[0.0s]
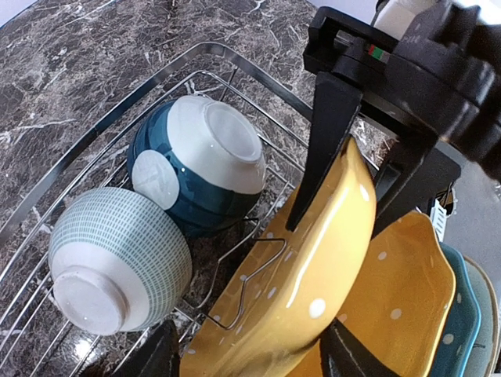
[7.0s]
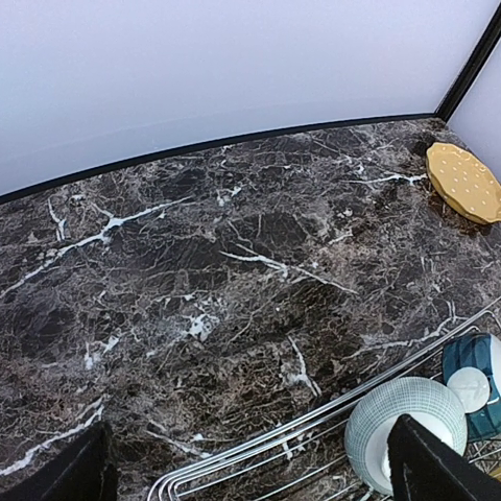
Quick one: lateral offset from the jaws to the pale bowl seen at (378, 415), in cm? right by 10 cm
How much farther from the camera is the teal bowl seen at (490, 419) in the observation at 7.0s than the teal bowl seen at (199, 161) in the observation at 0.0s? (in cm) 8 cm
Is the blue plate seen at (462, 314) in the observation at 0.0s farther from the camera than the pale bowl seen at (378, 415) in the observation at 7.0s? nope
